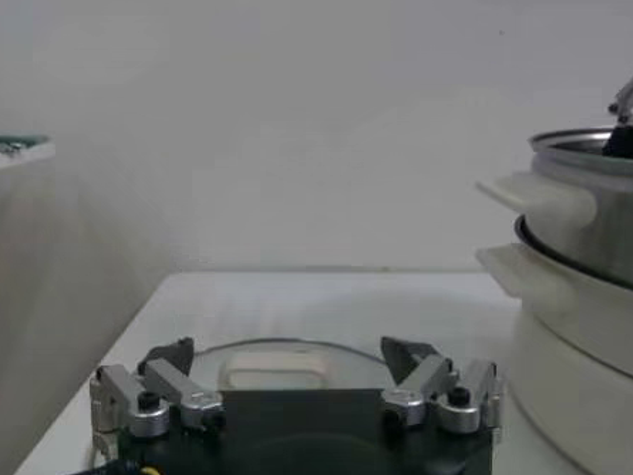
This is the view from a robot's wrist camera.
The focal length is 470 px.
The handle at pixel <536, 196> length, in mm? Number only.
75
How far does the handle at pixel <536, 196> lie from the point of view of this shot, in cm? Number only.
30.1
